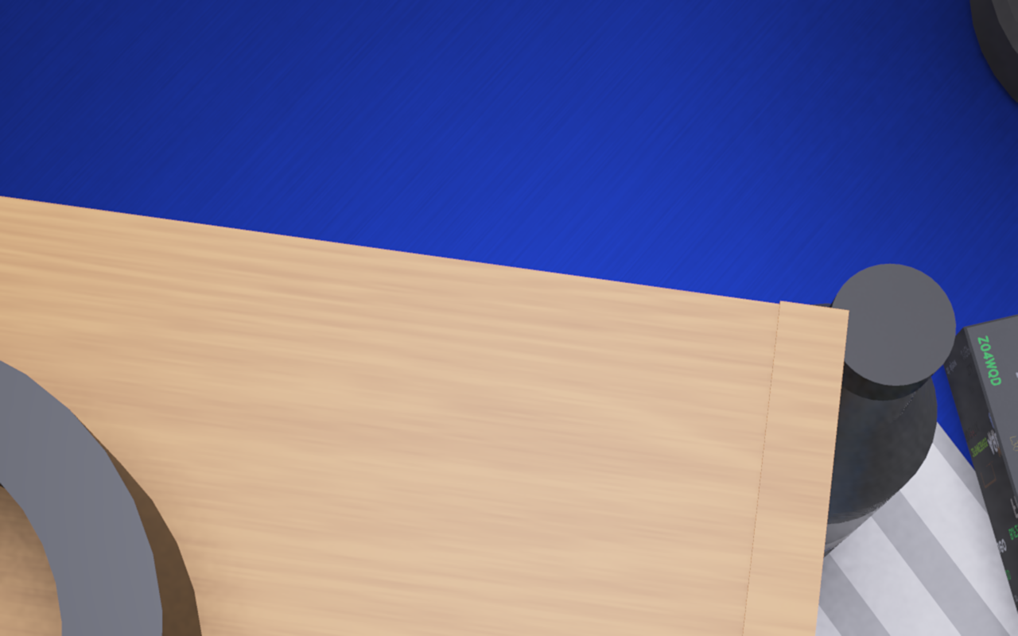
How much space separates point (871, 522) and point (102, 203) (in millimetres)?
294

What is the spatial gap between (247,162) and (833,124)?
0.696ft

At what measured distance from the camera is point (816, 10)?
762 mm

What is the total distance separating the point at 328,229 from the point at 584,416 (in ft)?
1.19

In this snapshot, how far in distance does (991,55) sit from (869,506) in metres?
0.24

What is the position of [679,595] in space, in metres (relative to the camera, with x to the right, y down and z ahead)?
(0.031, 0.051, 0.380)

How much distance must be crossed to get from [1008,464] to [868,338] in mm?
208

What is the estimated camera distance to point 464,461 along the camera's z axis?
15.20 inches

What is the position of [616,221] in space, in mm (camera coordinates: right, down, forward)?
(39, -35, 741)

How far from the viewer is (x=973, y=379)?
0.69 m

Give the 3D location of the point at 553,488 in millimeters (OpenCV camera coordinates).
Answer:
(8, 32, 385)

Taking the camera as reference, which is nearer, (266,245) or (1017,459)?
(266,245)

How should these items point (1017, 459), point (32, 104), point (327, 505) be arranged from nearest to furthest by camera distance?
1. point (327, 505)
2. point (1017, 459)
3. point (32, 104)

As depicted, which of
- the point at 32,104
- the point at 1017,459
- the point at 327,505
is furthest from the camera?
the point at 32,104

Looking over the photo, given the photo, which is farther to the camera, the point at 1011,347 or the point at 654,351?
the point at 1011,347

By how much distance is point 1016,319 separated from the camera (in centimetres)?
69.2

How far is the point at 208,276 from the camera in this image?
0.40 meters

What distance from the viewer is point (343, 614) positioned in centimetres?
37.9

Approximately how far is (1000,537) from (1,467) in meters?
0.45

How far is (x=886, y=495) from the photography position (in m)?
0.57

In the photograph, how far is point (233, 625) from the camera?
0.38 metres

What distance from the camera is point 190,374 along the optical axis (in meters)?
0.39

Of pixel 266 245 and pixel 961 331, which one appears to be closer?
pixel 266 245
